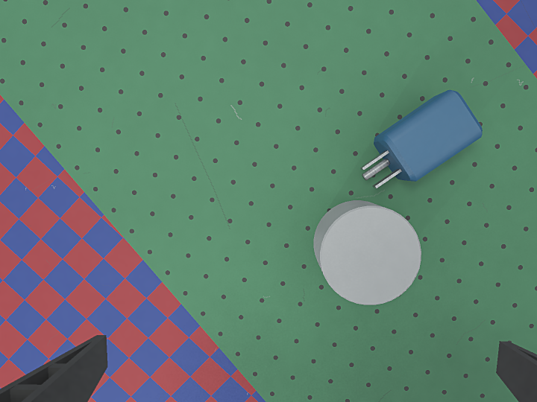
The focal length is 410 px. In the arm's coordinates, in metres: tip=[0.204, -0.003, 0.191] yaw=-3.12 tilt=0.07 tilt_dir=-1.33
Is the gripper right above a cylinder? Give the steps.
Cylinder: pixel (367, 251)
Spot straight below the gripper: (286, 247)
Gap right in the picture ≈ 0.041 m
Gap up in the picture ≈ 0.006 m
Picture right, in the arm's axes = (cos(yaw), sin(yaw)) = (cos(-3.12), sin(-3.12)) = (-1.000, -0.022)
Picture up, in the arm's axes = (-sin(yaw), cos(yaw)) = (0.022, -1.000)
Move = gap right × picture right + gap up × picture up = 0.041 × (-1.000, -0.022) + 0.006 × (0.022, -1.000) = (-0.041, -0.007) m
New position = tip + move = (0.204, -0.003) + (-0.041, -0.007) = (0.163, -0.010) m
Length of the move = √((-0.041)² + (-0.007)²) = 0.042 m
Lined up (within 0.02 m)? 0.042 ≥ 0.02, so no
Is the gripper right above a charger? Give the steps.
Charger: pixel (424, 138)
Spot straight below the gripper: (286, 247)
Gap right in the picture ≈ 0.071 m
Gap up in the picture ≈ 0.067 m
Picture right, in the arm's axes = (cos(yaw), sin(yaw)) = (cos(-3.12), sin(-3.12)) = (-1.000, -0.022)
Picture up, in the arm's axes = (-sin(yaw), cos(yaw)) = (0.022, -1.000)
Move = gap right × picture right + gap up × picture up = 0.071 × (-1.000, -0.022) + 0.067 × (0.022, -1.000) = (-0.070, -0.069) m
New position = tip + move = (0.204, -0.003) + (-0.070, -0.069) = (0.134, -0.072) m
Length of the move = √((-0.070)² + (-0.069)²) = 0.098 m
Lined up (within 0.02 m)? 0.098 ≥ 0.02, so no
